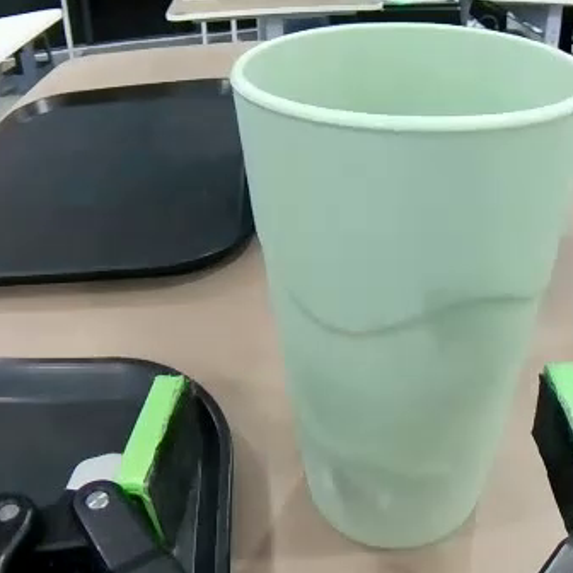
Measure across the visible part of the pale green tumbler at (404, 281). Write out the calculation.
Real size ~ 7.0 cm
Edge pixels: (273, 304), (555, 255)
Size in the image = sqrt((555 - 273)**2 + (304 - 255)**2) = 286 px
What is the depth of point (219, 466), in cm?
20.6
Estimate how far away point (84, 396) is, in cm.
24.4
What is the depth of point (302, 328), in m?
0.148
